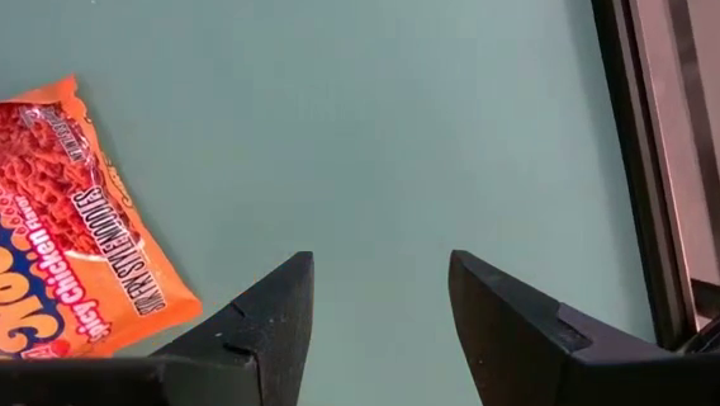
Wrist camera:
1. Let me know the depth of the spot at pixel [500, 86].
about 28 cm
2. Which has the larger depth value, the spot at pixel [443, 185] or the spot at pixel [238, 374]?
the spot at pixel [443, 185]
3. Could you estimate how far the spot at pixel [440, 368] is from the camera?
about 28 cm
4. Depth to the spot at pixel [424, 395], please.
about 27 cm
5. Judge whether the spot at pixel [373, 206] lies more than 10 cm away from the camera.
yes
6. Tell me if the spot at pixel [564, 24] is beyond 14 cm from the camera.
yes
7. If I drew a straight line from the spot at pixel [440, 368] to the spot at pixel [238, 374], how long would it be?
about 25 cm
